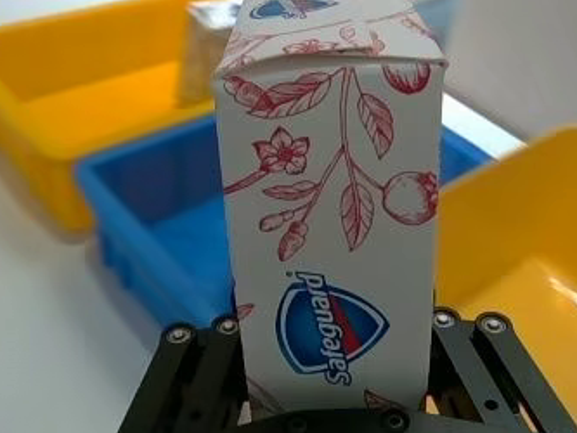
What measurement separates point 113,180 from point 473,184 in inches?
8.24

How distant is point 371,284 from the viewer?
0.390ft

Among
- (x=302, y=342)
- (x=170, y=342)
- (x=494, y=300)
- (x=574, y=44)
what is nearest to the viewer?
(x=302, y=342)

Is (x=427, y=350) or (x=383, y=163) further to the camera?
(x=427, y=350)

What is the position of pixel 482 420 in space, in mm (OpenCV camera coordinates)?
(36, 38, 128)

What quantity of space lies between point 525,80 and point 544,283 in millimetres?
221

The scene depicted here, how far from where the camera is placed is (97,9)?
0.523 meters

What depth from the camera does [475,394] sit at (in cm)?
13.5

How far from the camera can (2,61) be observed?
1.666ft

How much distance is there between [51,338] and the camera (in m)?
0.391

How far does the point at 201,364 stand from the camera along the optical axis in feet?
0.471

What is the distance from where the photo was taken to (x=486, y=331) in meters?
0.151

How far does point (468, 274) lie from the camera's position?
0.407m

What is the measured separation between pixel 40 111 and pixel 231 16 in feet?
0.572

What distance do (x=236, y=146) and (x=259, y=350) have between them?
1.60 inches

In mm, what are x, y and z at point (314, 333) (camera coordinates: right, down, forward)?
(5, 21, 124)

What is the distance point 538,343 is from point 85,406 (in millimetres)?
256

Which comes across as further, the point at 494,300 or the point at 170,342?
the point at 494,300

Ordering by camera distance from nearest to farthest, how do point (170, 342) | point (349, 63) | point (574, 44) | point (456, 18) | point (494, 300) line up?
point (349, 63)
point (170, 342)
point (494, 300)
point (574, 44)
point (456, 18)

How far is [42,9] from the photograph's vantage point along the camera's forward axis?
0.663 meters

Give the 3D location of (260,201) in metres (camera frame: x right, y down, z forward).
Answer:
(-0.004, -0.002, 0.112)

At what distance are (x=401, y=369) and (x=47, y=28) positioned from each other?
46.2 cm

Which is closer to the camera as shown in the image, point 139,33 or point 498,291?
point 498,291
